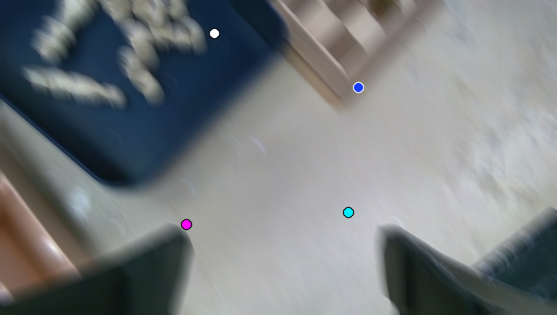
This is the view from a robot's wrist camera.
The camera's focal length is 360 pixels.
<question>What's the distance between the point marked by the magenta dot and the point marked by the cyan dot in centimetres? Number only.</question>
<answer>15.3</answer>
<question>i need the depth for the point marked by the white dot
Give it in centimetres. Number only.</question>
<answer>33.3</answer>
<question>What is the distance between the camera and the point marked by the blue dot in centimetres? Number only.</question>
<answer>33.8</answer>
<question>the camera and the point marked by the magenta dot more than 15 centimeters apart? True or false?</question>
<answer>true</answer>
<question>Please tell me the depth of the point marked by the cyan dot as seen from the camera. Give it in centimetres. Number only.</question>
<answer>35.0</answer>
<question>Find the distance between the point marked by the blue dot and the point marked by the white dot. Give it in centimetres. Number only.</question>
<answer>14.0</answer>
